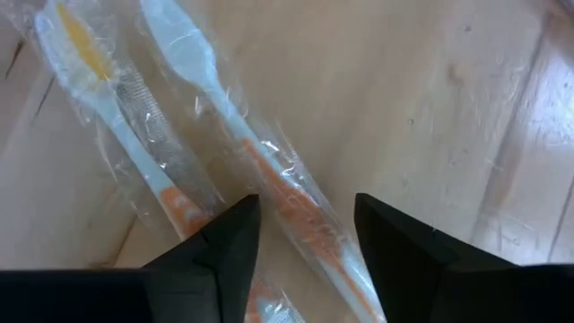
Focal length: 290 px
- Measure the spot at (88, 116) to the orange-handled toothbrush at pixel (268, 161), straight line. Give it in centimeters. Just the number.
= 6.1
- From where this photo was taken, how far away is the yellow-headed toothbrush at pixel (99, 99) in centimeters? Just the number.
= 9.5
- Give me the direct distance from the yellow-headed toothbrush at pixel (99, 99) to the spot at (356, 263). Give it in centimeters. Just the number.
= 10.9
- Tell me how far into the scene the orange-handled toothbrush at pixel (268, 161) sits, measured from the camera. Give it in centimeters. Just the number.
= 10.6
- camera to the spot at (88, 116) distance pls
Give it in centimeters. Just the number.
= 9.5
